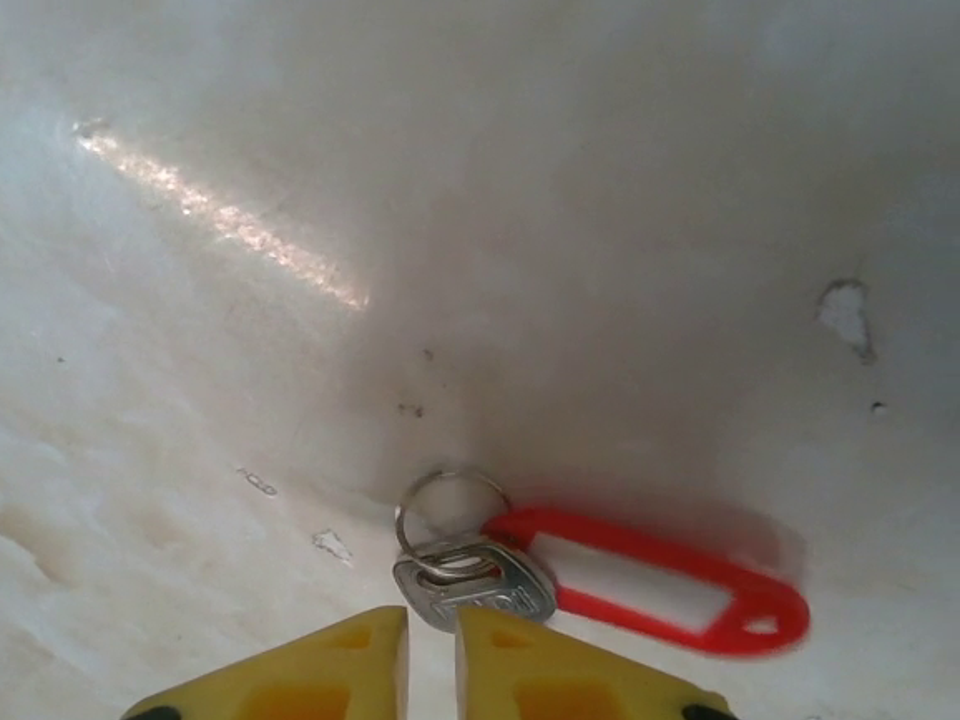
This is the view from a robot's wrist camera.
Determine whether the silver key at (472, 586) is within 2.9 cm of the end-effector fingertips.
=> Yep
